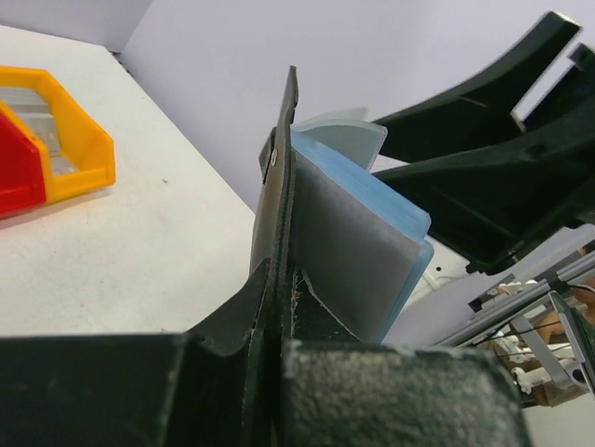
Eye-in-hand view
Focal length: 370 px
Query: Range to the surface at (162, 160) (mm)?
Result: I'd estimate 729 mm.
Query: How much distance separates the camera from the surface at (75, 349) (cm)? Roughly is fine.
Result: It's 3 cm away.
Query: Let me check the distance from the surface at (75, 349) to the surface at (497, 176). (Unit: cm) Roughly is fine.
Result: Roughly 17 cm in a straight line.
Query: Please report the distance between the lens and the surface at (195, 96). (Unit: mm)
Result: The camera is 872 mm from the surface at (195, 96).
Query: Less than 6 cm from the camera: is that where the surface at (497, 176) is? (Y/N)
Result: N
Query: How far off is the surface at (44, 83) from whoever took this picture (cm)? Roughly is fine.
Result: Depth: 51 cm.
